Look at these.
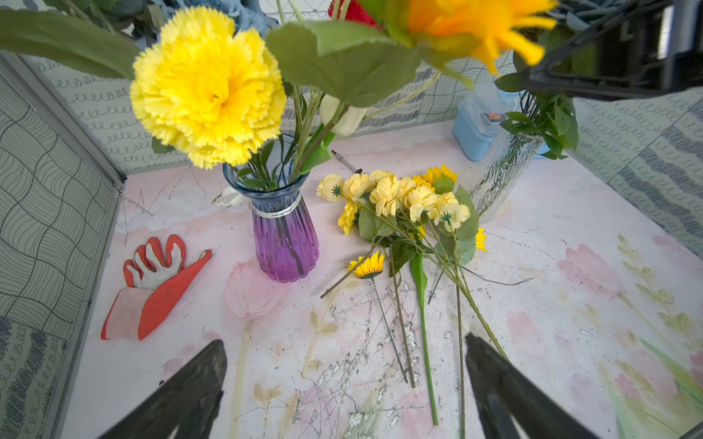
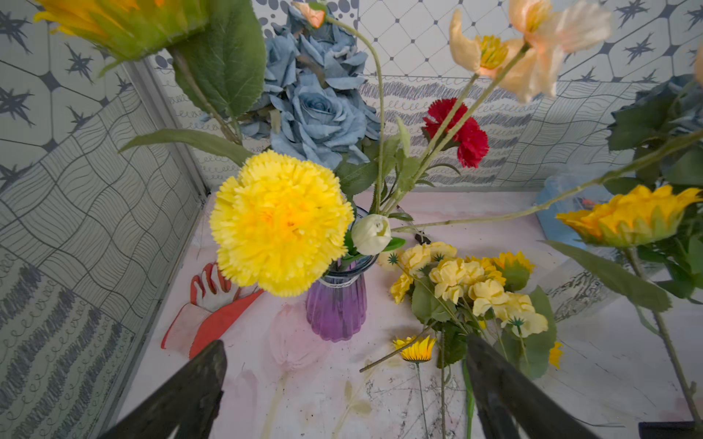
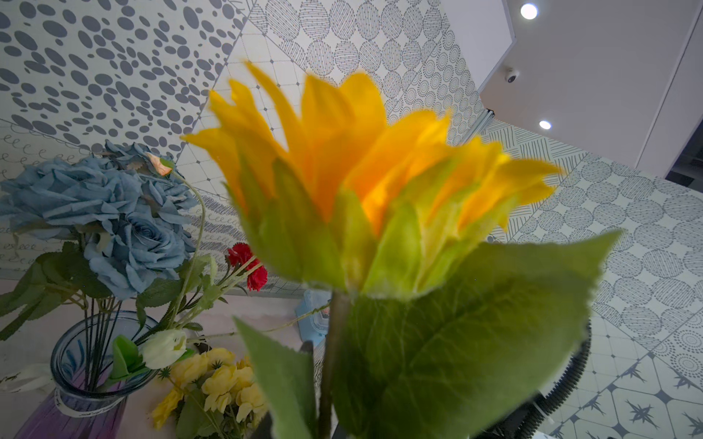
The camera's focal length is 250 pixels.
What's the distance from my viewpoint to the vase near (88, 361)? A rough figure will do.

Around 0.28 m.

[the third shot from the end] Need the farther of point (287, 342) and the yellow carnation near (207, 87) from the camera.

Point (287, 342).

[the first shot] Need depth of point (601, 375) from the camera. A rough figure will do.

Around 0.37 m.

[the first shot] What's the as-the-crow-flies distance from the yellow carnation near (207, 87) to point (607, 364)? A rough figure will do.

Around 0.60 m.

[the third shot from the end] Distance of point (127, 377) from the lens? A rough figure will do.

Around 0.34 m.

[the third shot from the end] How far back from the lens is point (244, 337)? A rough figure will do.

Around 0.38 m.

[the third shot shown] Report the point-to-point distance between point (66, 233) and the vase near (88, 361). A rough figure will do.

Around 0.16 m.

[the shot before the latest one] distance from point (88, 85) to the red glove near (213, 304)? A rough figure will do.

Around 0.37 m.

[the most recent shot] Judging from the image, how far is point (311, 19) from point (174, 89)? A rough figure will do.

Around 0.29 m.

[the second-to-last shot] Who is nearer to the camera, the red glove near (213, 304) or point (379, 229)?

Point (379, 229).

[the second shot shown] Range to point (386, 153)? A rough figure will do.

Around 0.25 m.

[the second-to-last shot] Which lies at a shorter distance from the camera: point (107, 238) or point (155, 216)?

Point (107, 238).

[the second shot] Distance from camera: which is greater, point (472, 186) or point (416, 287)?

Point (472, 186).

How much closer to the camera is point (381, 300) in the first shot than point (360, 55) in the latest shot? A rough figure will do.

0.17 m.

